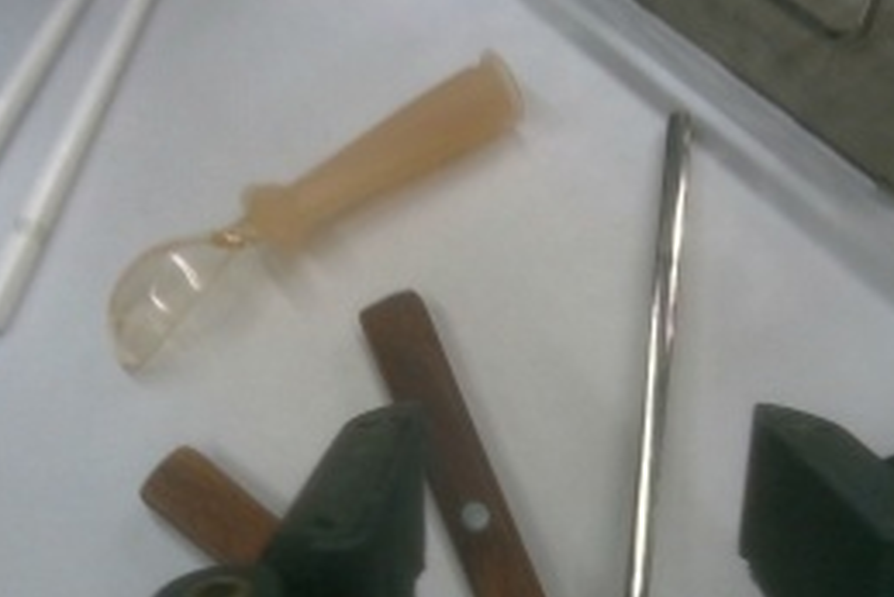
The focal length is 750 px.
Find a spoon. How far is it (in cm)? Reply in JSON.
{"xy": [464, 112], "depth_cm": 20.1}
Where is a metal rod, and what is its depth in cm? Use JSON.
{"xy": [678, 132], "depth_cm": 20.9}
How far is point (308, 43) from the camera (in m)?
0.236
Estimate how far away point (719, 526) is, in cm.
16.7
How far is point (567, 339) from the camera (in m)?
0.188
